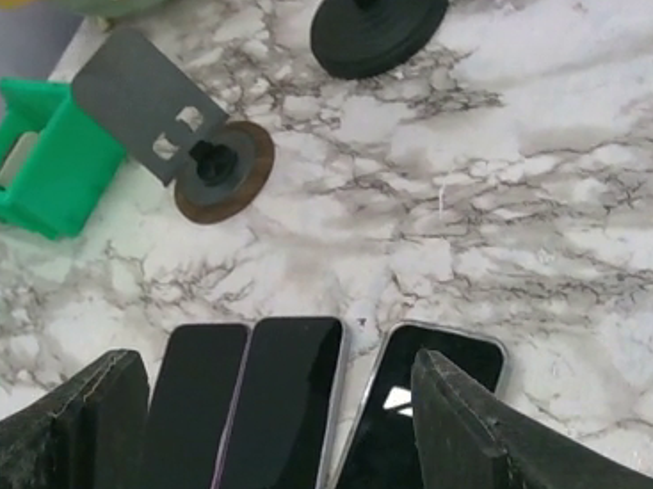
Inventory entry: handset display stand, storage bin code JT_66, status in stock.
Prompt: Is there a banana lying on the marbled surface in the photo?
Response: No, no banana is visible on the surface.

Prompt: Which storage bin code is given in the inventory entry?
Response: Bin code JT_66

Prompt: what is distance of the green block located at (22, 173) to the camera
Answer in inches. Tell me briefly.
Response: Close to 22.0 inches.

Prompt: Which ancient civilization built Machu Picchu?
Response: The Inca civilization built Machu Picchu.

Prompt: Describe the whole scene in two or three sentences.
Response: A marble-patterned surface holds three dark, phone-like slabs lying side by side near the bottom, partly behind the black gripper fingers. Toward the upper left are a bright green open container and a grey flat plate attached to a round base. A round black object sits near the top edge.

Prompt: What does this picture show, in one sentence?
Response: It shows a robot gripper's view of a marbled surface with several dark phone-like slabs, a green container, a grey plate on a round base and a round black object.

